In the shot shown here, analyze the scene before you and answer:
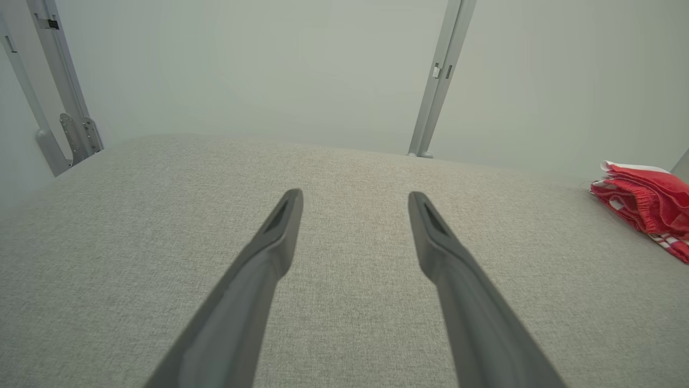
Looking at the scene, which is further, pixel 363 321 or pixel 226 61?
pixel 226 61

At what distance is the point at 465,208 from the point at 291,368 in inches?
10.74

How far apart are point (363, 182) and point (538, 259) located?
220 millimetres

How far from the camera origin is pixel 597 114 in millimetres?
752

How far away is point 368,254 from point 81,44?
89.0 centimetres

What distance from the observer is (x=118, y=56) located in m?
0.644

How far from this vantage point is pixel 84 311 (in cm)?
18.1

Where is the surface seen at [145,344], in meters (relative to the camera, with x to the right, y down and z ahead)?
(-0.135, 0.109, 0.171)

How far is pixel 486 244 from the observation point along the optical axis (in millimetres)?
287

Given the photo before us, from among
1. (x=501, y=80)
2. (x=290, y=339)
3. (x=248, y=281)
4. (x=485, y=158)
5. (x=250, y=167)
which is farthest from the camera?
(x=485, y=158)

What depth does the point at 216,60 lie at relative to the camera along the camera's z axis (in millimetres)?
656

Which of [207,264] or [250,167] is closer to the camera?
[207,264]

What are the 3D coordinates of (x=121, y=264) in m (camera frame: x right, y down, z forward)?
(-0.188, 0.068, 0.215)

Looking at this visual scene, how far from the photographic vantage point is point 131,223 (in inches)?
10.01

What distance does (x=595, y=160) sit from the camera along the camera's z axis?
83.3 centimetres

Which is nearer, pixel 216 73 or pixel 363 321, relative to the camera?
pixel 363 321

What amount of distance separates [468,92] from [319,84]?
1.342 feet

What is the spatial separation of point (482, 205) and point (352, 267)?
0.714ft

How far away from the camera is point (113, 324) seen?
0.177 metres

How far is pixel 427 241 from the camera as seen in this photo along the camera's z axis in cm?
8.0

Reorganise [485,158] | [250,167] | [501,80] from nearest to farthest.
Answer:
[250,167] < [501,80] < [485,158]

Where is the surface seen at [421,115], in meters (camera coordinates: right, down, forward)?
(0.219, -0.197, 0.740)

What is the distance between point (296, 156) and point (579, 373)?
391 millimetres
